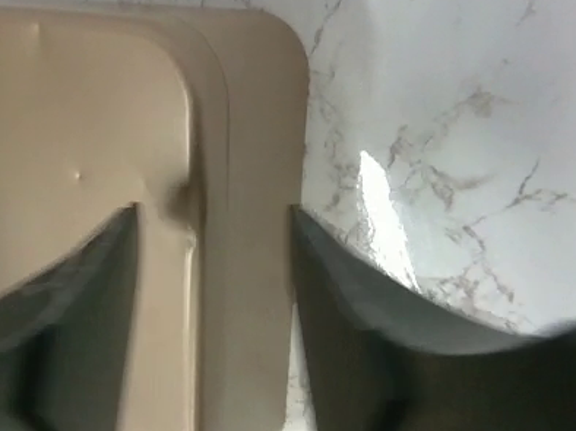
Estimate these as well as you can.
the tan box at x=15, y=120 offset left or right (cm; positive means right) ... -6.2
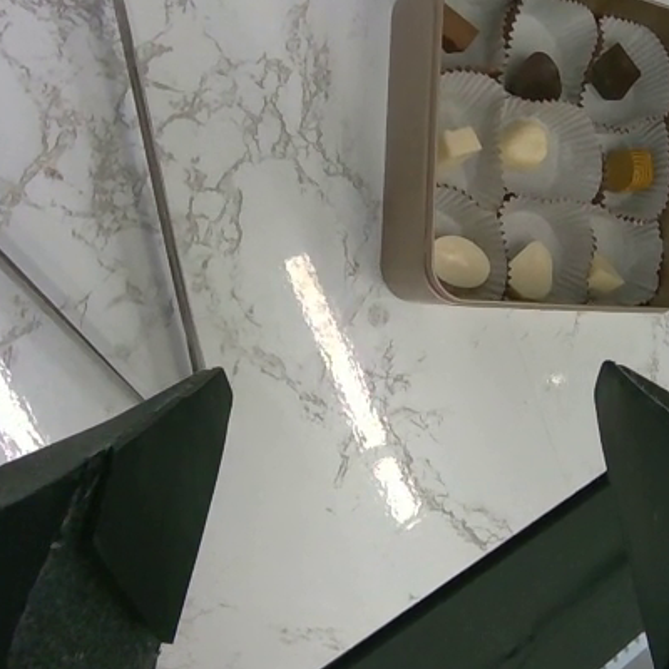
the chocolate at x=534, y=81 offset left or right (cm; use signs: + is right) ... 7.2
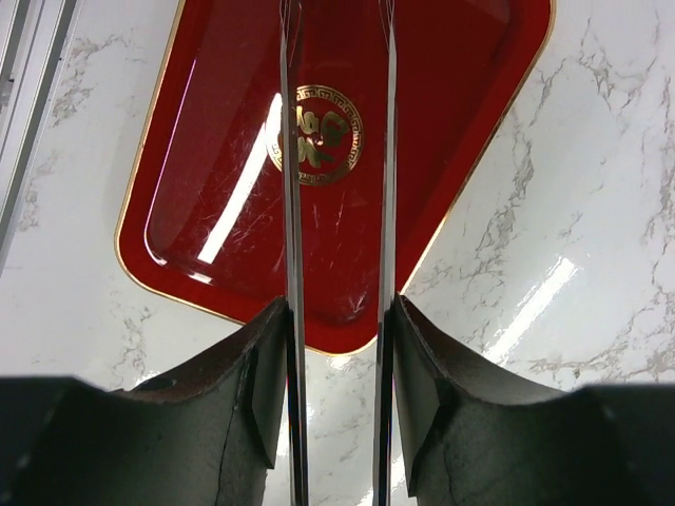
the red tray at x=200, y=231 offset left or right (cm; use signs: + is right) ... -8.5
